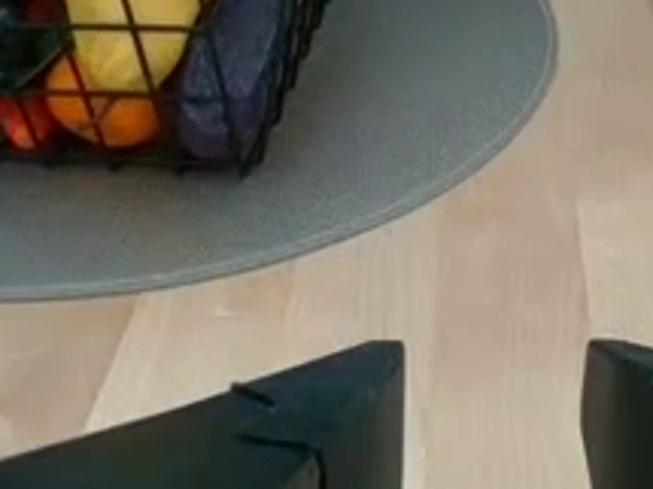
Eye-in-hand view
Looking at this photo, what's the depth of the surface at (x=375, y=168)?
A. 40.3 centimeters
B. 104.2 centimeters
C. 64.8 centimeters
A.
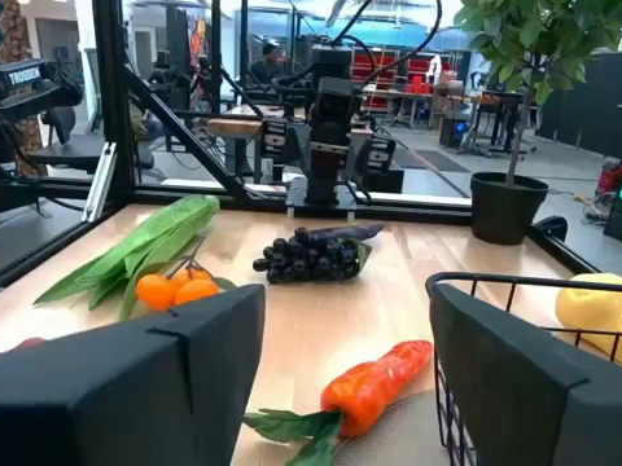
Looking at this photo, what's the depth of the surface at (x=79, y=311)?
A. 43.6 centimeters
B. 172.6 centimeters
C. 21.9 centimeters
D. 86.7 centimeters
A.
